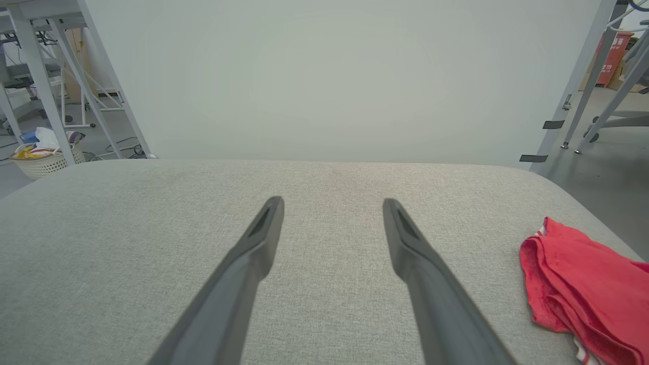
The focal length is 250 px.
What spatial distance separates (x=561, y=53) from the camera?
49.8cm

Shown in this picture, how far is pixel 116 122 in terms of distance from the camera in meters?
2.064

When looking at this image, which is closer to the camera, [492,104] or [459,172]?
[459,172]

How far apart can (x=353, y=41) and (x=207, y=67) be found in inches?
15.15

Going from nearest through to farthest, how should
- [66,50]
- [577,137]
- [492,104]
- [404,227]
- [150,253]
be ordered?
[404,227] → [150,253] → [492,104] → [66,50] → [577,137]

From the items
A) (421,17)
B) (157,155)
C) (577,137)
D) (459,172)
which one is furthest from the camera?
(577,137)

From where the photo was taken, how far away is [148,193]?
1.364ft

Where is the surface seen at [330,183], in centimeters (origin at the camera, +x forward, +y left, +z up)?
(42.5, -1.2, -0.5)

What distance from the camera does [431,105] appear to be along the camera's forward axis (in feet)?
1.976

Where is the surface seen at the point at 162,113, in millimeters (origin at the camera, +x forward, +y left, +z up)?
(757, 498, 206)

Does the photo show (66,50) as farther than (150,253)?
Yes

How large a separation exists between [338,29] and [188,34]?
0.375m

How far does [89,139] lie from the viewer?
1.785 m

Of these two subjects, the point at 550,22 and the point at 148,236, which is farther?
the point at 550,22

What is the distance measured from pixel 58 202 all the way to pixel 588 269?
2.487 ft

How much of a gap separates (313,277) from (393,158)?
0.501 m

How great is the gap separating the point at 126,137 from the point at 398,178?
80.03 inches

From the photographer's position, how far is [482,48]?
0.520 meters

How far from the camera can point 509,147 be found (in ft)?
2.069

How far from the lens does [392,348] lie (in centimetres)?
21.1

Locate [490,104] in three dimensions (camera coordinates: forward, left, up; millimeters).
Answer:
(579, -393, 181)

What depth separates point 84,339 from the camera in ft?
0.737

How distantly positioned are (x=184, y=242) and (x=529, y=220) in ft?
1.525
